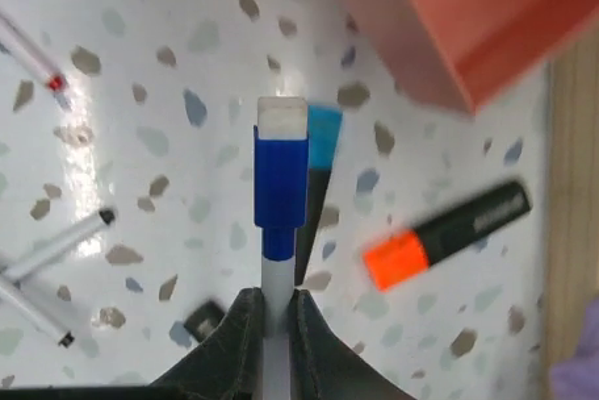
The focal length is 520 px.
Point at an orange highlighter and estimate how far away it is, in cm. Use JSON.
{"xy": [415, 250], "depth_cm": 30.4}
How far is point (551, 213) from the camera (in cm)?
31.7
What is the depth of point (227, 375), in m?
0.08
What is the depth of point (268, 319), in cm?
13.7
